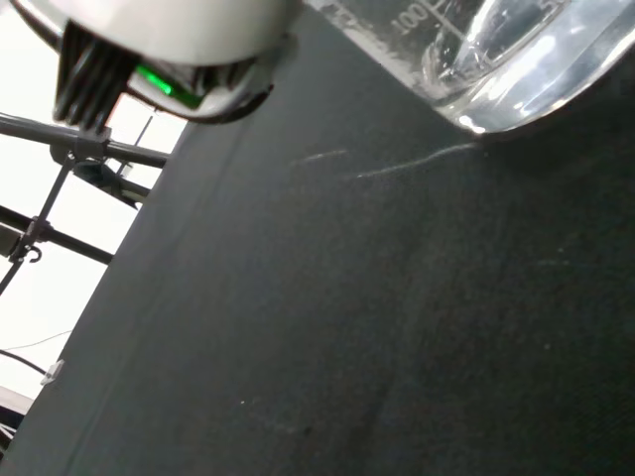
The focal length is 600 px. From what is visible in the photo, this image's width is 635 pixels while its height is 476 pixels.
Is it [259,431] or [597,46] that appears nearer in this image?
[597,46]

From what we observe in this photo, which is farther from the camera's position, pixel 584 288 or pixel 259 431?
pixel 259 431

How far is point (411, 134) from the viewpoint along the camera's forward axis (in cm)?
18.7

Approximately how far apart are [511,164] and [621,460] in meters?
0.072

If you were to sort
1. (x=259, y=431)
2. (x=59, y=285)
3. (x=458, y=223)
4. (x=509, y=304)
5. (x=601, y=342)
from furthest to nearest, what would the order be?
(x=59, y=285)
(x=259, y=431)
(x=458, y=223)
(x=509, y=304)
(x=601, y=342)

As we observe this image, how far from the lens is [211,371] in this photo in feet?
0.718

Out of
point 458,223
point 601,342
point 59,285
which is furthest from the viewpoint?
point 59,285

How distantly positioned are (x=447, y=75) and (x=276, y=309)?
3.98 inches

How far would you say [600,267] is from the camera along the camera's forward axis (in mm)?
101

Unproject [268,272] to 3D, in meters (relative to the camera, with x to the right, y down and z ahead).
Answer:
(-0.019, 0.012, 0.225)

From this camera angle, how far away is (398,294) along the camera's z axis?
146 millimetres

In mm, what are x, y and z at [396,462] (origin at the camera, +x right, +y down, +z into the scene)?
(15, 43, 117)

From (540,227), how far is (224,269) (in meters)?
0.178

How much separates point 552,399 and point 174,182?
0.467m

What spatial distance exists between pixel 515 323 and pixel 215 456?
0.356 ft

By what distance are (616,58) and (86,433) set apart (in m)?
0.297

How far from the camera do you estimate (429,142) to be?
17.4cm

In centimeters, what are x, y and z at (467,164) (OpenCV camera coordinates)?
(3.7, -1.9, 15.1)

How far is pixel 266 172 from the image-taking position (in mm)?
302

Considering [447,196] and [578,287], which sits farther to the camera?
[447,196]

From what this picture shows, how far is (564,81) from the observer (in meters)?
0.122

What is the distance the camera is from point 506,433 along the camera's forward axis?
3.90 inches

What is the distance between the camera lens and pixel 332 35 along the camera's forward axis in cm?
33.7
